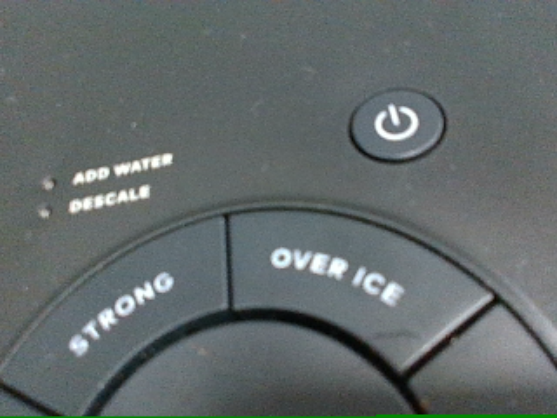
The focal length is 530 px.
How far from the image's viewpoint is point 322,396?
54 millimetres

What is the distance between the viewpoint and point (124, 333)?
6.2 centimetres

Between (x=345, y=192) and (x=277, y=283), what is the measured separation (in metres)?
0.014

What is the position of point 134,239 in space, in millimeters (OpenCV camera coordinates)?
(-20, 4, 70)

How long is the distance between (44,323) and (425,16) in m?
0.067

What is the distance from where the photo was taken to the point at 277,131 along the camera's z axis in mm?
74

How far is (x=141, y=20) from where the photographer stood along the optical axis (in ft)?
0.308

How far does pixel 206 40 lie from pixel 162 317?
4.7 centimetres

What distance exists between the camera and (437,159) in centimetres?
6.6

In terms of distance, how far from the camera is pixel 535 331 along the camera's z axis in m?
0.053

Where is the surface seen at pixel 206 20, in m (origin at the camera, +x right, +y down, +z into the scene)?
(-0.014, -0.032, 0.090)

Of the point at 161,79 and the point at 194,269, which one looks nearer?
the point at 194,269

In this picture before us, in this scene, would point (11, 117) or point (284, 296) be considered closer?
point (284, 296)

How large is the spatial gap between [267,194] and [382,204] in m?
0.015

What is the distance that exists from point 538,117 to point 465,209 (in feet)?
0.054

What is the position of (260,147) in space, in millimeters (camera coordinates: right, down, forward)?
(-4, -8, 73)

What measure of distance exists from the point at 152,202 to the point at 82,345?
0.066ft

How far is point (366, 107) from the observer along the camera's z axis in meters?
0.073

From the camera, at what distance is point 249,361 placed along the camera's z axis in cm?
5.7

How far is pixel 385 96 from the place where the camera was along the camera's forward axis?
73mm
